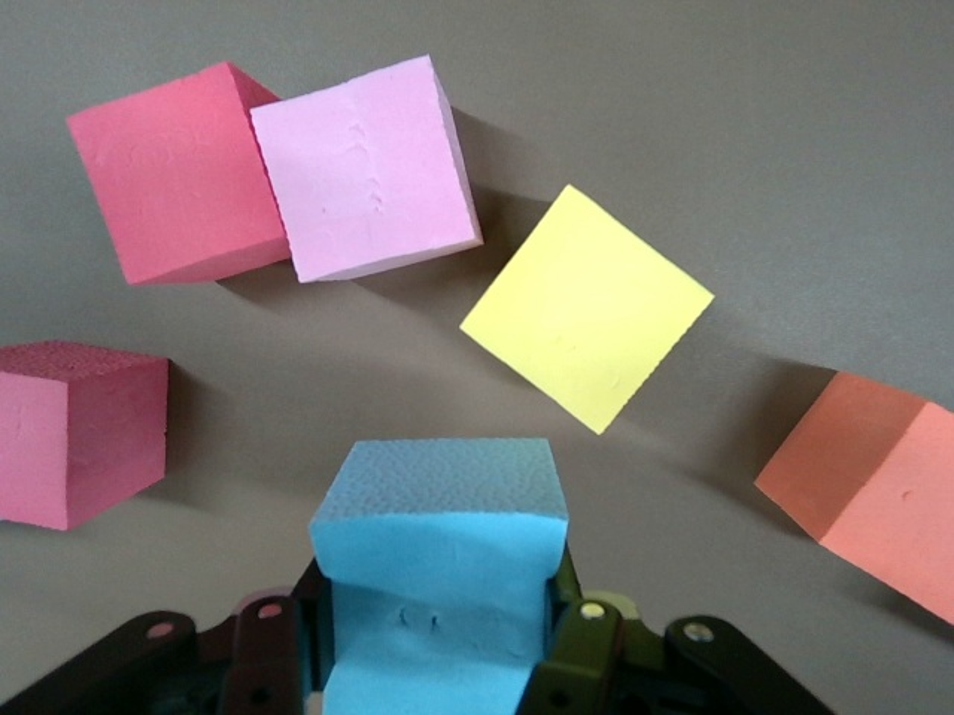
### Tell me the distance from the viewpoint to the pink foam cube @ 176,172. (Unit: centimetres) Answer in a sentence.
Along the camera's viewing axis, the pink foam cube @ 176,172 is 19.5cm out.

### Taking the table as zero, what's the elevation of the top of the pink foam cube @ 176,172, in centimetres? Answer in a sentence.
The top of the pink foam cube @ 176,172 is 6.0cm above the table.

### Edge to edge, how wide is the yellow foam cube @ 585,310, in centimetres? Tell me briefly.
Measured across, the yellow foam cube @ 585,310 comes to 6.0cm.

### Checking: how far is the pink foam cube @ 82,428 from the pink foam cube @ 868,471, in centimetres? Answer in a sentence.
The distance from the pink foam cube @ 82,428 to the pink foam cube @ 868,471 is 29.0cm.

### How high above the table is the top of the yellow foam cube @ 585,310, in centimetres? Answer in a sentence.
Measured up from the table, the highest point of the yellow foam cube @ 585,310 is at 6.1cm.

